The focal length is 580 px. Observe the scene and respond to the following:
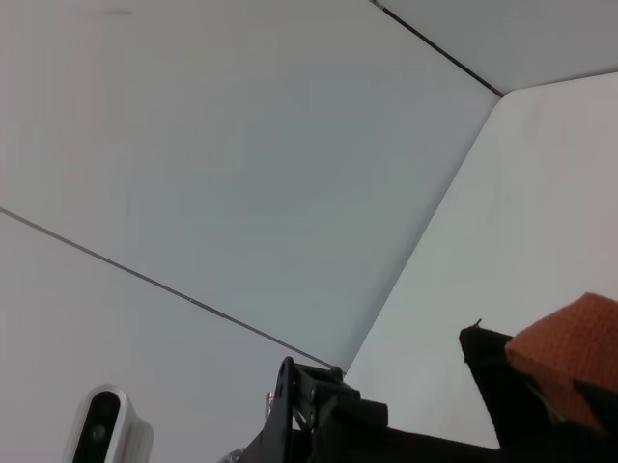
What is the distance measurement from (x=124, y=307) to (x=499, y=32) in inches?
20.01

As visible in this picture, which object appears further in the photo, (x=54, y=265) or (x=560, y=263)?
(x=54, y=265)

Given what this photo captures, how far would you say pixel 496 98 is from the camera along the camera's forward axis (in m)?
0.760

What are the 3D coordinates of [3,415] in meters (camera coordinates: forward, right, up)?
(0.655, -0.347, -0.203)

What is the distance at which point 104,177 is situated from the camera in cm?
64.9

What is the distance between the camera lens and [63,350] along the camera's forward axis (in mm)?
662

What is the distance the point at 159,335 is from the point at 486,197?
0.406 metres

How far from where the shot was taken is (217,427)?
0.726 meters

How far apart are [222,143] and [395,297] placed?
27.6 centimetres

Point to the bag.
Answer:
(496, 380)

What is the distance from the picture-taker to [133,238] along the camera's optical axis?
0.667 metres

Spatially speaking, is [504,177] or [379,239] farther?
[379,239]

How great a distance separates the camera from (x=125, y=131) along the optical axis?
648 millimetres

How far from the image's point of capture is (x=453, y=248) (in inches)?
25.65

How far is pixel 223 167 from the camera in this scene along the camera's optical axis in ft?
2.243

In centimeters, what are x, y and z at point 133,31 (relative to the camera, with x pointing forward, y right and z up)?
(63.7, -19.6, 21.8)

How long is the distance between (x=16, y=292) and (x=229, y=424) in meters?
0.292
